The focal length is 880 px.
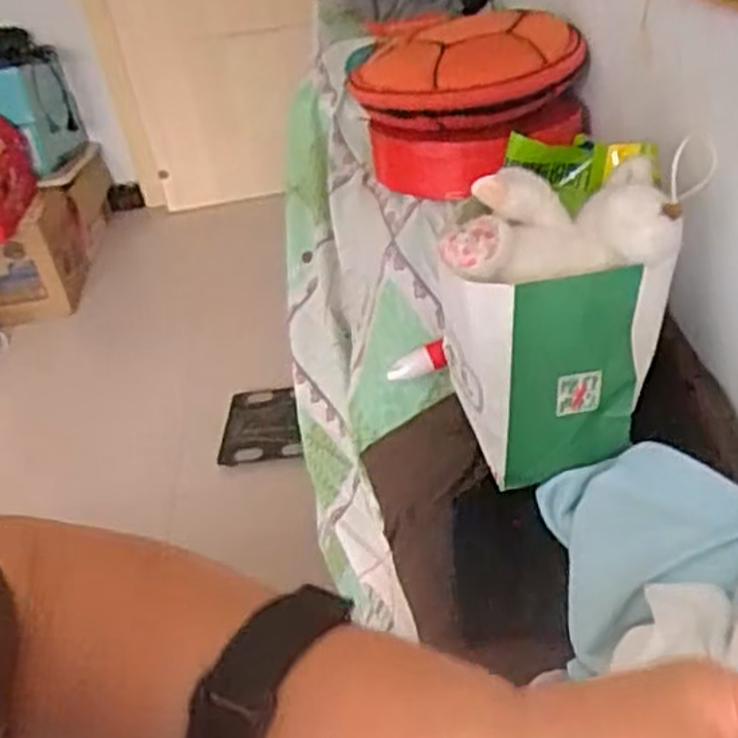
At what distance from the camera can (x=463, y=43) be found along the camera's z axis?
3.660 ft

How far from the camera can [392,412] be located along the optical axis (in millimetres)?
1056

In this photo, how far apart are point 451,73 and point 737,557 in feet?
2.266

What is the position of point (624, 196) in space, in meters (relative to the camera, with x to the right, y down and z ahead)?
(0.223, -0.150, 0.737)

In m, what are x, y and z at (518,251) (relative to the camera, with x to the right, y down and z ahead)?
(0.134, -0.104, 0.765)

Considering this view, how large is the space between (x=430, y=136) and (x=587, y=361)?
1.481ft

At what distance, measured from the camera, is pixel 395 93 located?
1.114 metres

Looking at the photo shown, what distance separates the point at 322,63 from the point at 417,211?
0.539 metres

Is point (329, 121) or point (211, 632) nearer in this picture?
point (211, 632)

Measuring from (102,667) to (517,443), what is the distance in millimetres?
553

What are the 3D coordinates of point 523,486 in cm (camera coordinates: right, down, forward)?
(15.0, 11.2, 83.2)

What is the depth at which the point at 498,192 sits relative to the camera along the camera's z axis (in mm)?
768

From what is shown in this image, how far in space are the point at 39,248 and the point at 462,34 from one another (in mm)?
1833

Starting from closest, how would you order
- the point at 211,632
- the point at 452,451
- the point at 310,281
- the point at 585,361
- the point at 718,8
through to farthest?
the point at 211,632 → the point at 718,8 → the point at 585,361 → the point at 452,451 → the point at 310,281

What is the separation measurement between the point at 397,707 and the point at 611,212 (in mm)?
564

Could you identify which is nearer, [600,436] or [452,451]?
[600,436]

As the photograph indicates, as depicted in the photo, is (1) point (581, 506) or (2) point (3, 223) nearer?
(1) point (581, 506)

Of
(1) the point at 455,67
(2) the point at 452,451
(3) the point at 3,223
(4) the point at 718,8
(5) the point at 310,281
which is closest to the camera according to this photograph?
(4) the point at 718,8

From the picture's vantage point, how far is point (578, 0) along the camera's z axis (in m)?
1.313

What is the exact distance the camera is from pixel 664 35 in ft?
2.472

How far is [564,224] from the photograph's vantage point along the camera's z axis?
2.509ft

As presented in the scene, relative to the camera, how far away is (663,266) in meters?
0.741

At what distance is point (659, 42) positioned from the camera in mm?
767
